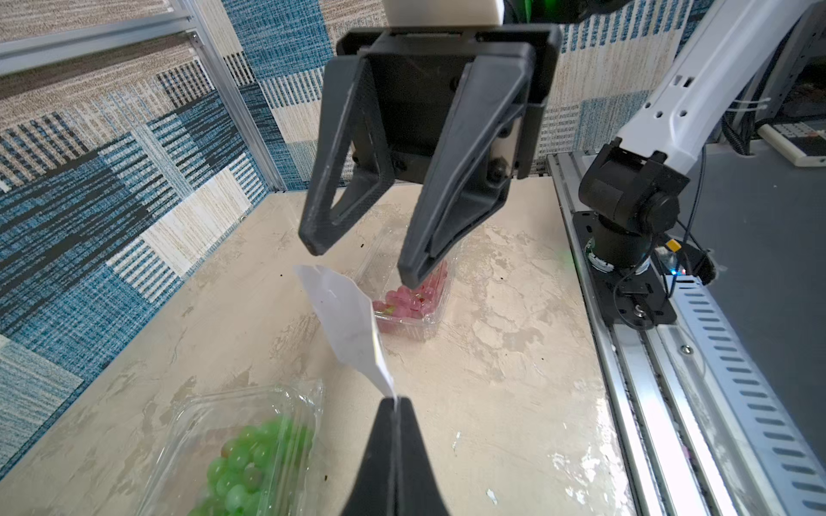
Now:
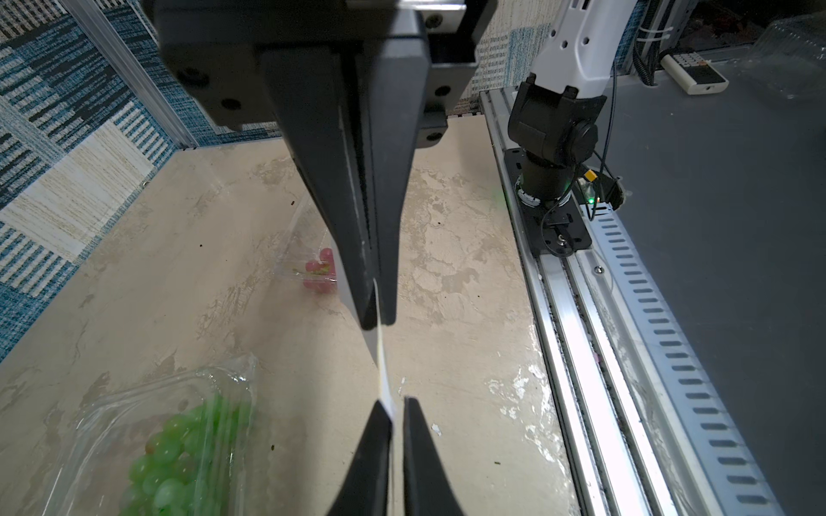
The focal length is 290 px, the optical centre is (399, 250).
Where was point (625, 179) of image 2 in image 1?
[717, 253]
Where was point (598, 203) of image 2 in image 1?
[683, 275]
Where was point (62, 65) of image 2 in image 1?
[204, 125]
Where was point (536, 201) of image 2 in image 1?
[609, 267]
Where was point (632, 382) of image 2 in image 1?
[736, 490]
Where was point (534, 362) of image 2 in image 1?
[607, 442]
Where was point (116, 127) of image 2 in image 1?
[230, 172]
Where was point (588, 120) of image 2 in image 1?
[668, 191]
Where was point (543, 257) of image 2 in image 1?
[618, 327]
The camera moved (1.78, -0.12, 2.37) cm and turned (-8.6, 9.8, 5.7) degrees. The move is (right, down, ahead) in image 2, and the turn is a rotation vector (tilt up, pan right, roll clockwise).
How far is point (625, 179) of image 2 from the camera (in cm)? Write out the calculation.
Match in image 1: (717, 253)
Lens distortion: small
Without the rotation = (717, 253) rotated by (8.6, -9.8, -5.7) degrees = (625, 187)
Disparity in y = 187 − 179 = 8 px, too small to triangulate
Depth ≈ 41.0 cm
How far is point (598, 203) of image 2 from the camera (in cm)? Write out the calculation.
Match in image 1: (683, 275)
Lens distortion: small
Without the rotation = (683, 275) rotated by (8.6, -9.8, -5.7) degrees = (599, 208)
Disparity in y = 208 − 203 = 5 px, too small to triangulate
Depth ≈ 39.1 cm
